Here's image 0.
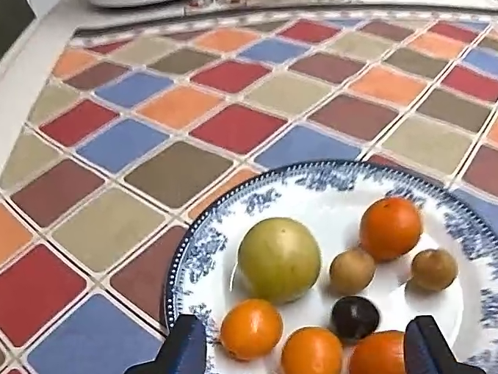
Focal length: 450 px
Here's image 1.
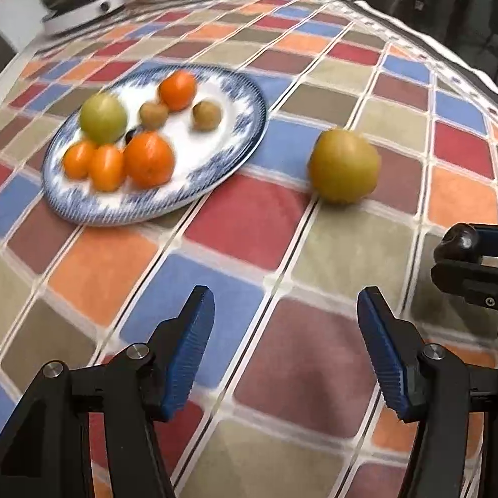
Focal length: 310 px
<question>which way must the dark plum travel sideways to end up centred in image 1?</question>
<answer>Left.</answer>
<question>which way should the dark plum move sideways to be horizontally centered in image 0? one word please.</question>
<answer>Left.</answer>
